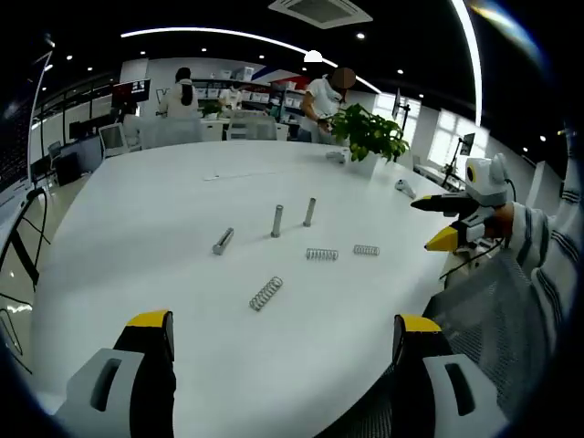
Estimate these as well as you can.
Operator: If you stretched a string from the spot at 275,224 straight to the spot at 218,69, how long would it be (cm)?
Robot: About 618.7 cm
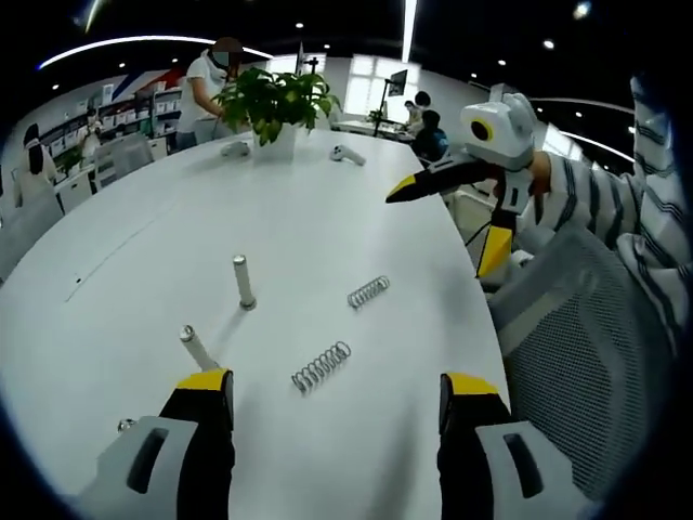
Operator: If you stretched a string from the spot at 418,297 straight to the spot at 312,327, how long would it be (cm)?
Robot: About 12.8 cm
